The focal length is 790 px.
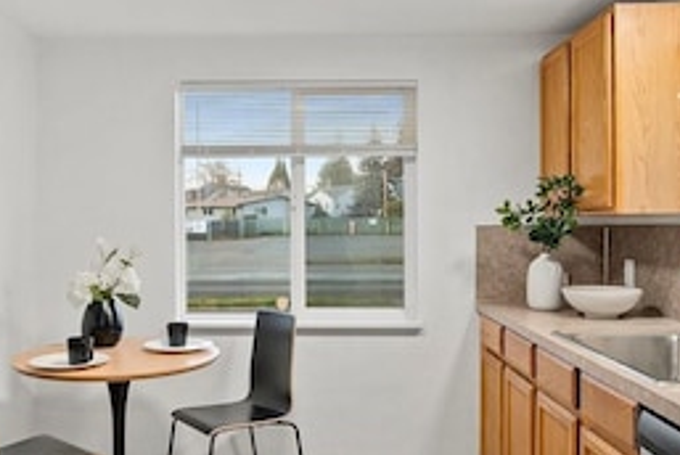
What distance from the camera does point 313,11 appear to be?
3.57 m

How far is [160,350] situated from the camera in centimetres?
332

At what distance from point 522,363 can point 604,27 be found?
138cm

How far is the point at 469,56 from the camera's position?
405 centimetres

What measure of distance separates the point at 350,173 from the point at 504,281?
3.17ft

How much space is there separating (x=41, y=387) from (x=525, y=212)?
2578mm

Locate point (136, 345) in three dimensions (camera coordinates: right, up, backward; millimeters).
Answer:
(-932, -534, -3529)

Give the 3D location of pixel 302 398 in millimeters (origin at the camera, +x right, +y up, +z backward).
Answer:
(-201, -880, -4069)

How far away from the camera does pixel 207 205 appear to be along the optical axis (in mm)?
4156

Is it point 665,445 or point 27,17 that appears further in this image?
point 27,17

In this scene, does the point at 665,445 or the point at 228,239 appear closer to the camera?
the point at 665,445

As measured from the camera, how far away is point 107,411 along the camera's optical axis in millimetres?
3981

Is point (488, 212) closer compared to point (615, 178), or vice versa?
point (615, 178)

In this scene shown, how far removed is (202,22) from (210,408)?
5.97 feet

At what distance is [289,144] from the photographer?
4128mm

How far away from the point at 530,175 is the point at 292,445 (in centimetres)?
185

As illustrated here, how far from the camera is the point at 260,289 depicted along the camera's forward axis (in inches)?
165

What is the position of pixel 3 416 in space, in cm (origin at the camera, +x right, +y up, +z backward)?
(-158, -89, -361)

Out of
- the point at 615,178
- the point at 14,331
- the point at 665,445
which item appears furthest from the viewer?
the point at 14,331

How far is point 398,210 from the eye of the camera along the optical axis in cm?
419

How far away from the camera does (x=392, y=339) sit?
4.08m

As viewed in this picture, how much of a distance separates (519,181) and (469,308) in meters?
0.70

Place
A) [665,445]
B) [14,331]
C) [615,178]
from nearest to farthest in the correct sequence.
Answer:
1. [665,445]
2. [615,178]
3. [14,331]
